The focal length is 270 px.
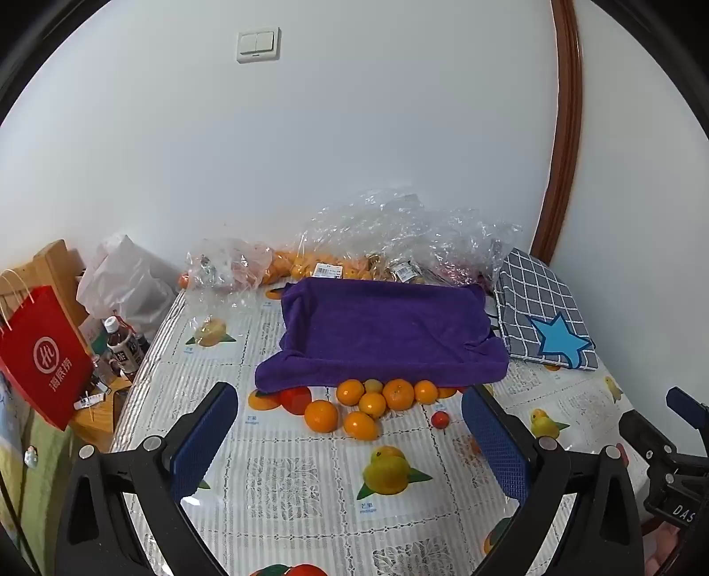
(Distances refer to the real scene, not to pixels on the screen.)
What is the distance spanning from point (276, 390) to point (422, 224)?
0.449m

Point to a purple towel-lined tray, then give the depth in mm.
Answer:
(385,330), 453 mm

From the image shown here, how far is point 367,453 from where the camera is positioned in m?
0.281

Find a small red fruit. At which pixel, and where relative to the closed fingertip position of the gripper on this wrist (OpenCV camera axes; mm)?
(440, 419), offset (112, 104, 173)

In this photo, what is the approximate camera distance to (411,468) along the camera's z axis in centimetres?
26.7

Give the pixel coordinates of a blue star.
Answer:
(562, 342)

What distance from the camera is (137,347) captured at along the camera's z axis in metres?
0.413

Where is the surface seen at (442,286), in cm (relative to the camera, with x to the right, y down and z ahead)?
(18.3, -4.1, 51.8)

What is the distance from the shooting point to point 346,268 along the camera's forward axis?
1.818ft

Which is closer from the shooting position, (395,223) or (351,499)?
(351,499)

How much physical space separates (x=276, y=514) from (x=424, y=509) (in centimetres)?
15.5

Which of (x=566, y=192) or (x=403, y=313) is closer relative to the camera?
(x=403, y=313)

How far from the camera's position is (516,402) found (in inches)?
13.31

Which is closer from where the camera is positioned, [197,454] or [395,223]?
[197,454]

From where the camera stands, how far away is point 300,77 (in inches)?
16.06

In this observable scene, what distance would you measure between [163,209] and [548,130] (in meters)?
1.054

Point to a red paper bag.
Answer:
[42,359]

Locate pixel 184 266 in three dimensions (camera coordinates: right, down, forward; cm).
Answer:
(-43.3, -10.4, 61.4)

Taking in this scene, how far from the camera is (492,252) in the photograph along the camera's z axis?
1.654 feet

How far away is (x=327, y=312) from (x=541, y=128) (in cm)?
76.5

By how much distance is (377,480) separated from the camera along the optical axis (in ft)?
0.831
